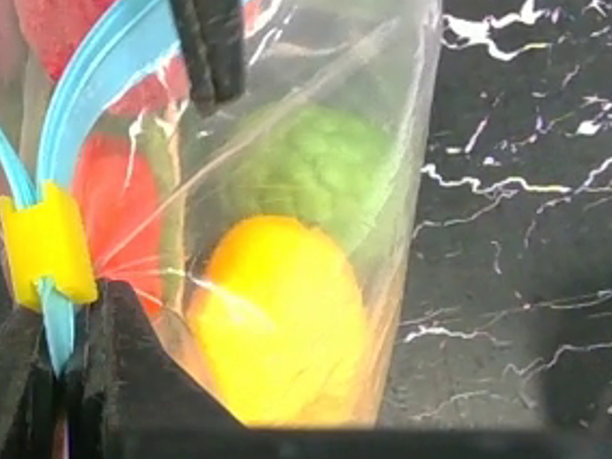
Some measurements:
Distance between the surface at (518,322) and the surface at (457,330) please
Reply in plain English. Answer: The direct distance between the surface at (518,322) and the surface at (457,330) works out to 2.3 cm.
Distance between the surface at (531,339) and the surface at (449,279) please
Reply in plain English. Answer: The direct distance between the surface at (531,339) and the surface at (449,279) works out to 3.8 cm.
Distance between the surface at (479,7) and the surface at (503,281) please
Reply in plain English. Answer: The direct distance between the surface at (479,7) and the surface at (503,281) works out to 12.1 cm.
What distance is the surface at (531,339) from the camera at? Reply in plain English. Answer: Seen from the camera, the surface at (531,339) lies at a depth of 38.6 cm.
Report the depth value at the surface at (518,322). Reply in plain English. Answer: The surface at (518,322) lies at roughly 38.8 cm from the camera.
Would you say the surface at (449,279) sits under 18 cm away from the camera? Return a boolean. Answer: False
